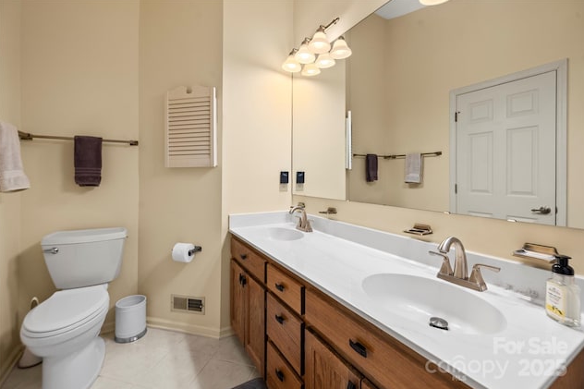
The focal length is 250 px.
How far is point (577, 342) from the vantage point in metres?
0.59

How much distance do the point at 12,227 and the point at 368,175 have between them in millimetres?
2236

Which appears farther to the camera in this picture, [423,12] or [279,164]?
[279,164]

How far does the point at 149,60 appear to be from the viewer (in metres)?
1.93

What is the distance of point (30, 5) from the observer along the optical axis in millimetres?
1698

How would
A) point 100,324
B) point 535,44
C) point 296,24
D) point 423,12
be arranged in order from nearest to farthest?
point 535,44
point 423,12
point 100,324
point 296,24

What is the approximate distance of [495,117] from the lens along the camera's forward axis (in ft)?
2.99

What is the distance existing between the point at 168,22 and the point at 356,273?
7.11 ft

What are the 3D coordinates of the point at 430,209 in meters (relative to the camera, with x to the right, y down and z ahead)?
(0.63, 0.07, 1.14)

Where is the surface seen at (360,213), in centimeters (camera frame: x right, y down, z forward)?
(41, 12, 151)

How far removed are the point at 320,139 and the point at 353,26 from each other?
0.73 meters

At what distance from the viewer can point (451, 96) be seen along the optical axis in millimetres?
1053

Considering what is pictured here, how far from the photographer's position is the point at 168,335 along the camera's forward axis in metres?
1.87

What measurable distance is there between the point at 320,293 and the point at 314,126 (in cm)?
135

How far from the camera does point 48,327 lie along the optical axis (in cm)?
123

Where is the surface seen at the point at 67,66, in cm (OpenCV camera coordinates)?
(-160, -92, 180)

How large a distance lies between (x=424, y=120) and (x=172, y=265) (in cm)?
190

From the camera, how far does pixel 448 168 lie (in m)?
1.07

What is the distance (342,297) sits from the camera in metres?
0.79

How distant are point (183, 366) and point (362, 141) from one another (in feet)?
5.79

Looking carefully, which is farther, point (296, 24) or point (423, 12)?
point (296, 24)

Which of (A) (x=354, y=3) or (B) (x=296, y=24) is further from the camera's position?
(B) (x=296, y=24)

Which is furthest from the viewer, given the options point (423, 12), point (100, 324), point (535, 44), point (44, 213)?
point (44, 213)
